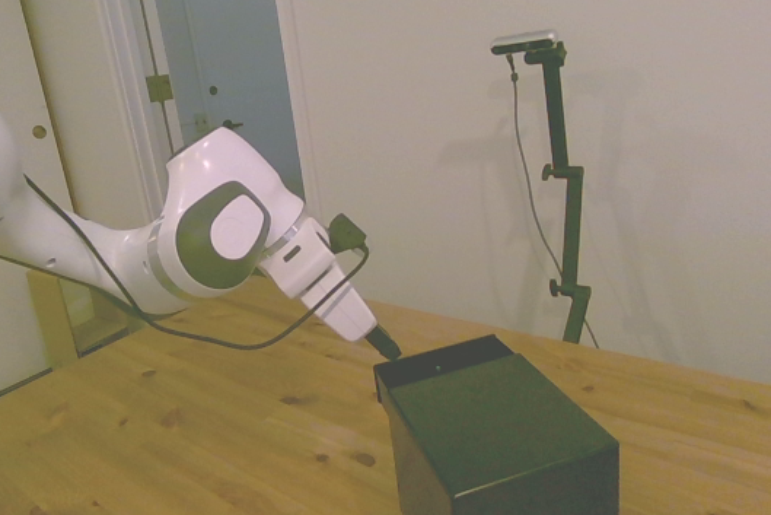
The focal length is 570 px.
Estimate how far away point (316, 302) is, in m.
0.568
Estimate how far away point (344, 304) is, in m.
0.570
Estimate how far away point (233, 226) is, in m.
0.525
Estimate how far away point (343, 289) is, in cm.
56.9
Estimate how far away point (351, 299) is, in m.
0.571
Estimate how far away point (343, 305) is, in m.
0.570
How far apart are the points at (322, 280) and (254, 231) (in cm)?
8.8
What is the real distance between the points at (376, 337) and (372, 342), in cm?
0.7
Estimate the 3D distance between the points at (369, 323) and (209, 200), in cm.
20.1
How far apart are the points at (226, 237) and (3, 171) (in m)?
0.182
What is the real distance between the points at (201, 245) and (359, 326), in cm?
18.1
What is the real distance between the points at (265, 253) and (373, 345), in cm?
17.5
